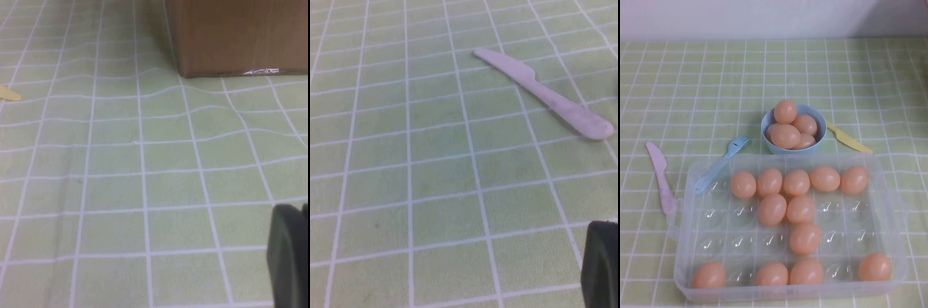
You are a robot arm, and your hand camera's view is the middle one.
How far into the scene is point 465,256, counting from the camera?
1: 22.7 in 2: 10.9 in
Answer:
2
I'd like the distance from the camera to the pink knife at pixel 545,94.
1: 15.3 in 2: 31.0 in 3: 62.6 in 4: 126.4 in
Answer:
1
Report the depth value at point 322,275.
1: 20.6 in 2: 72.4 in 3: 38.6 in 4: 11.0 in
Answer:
4
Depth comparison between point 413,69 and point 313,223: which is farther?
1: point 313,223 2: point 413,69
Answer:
2
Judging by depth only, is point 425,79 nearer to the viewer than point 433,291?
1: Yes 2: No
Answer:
2
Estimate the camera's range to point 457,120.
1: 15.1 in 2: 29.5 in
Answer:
1
